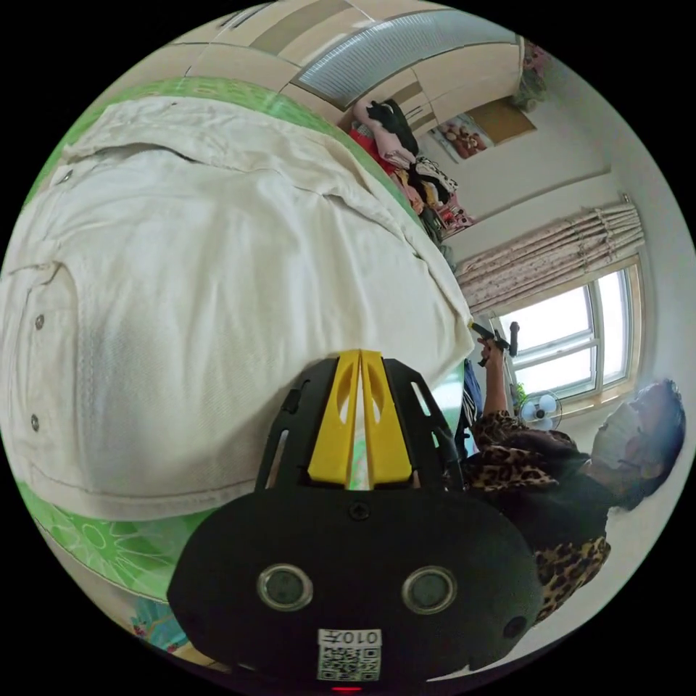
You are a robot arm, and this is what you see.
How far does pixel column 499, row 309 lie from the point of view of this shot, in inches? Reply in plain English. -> From the viewpoint of this photo, pixel column 499, row 309 is 80.7 inches away.
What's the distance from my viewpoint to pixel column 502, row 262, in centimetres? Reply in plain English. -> Pixel column 502, row 262 appears at a camera distance of 161.8 centimetres.
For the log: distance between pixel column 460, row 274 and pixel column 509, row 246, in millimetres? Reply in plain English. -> From pixel column 460, row 274 to pixel column 509, row 246 it is 642 millimetres.
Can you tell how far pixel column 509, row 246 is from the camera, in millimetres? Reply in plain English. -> The camera sees pixel column 509, row 246 at a depth of 1539 millimetres.
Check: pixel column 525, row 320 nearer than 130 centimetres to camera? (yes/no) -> no
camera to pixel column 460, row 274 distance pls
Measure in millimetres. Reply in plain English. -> The distance between the lens and pixel column 460, row 274 is 1942 millimetres.
